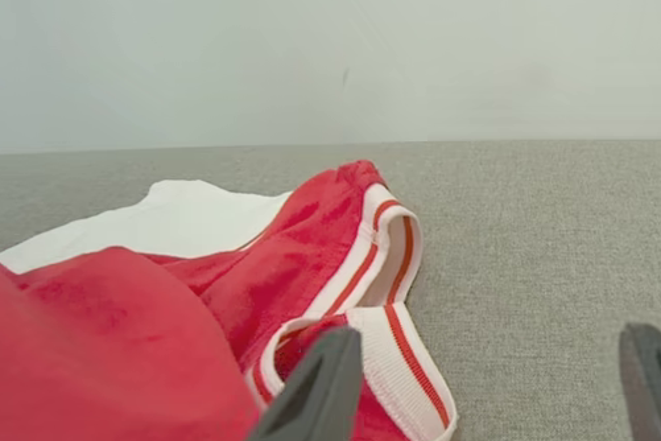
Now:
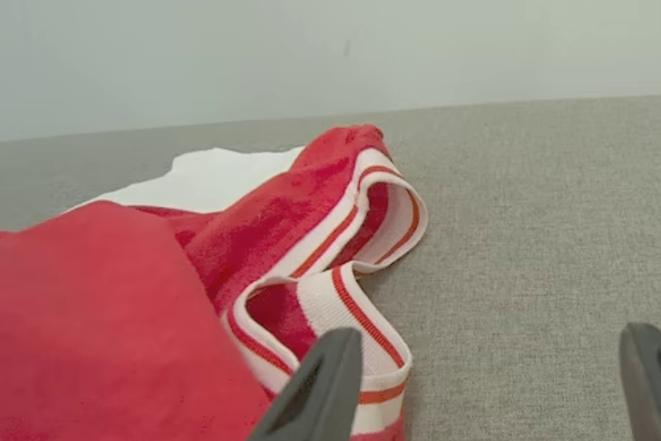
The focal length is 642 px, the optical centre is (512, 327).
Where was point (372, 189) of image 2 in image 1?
moved
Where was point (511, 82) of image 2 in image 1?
[509, 117]
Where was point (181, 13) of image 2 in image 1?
[175, 34]
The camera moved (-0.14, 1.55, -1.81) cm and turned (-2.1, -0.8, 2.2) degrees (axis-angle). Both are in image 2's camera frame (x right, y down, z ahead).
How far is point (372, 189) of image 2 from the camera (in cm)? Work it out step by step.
Match in image 1: it moved, so can't triangulate
Depth by eye: about 25.6 cm
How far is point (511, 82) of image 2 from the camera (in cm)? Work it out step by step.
Match in image 1: (509, 117)
Lens distortion: small
Without the rotation = (509, 117) rotated by (2.1, 0.8, -2.2) degrees = (509, 91)
Disparity in y = 91 - 82 = 9 px, too small to triangulate
Depth by eye: about 62.7 cm
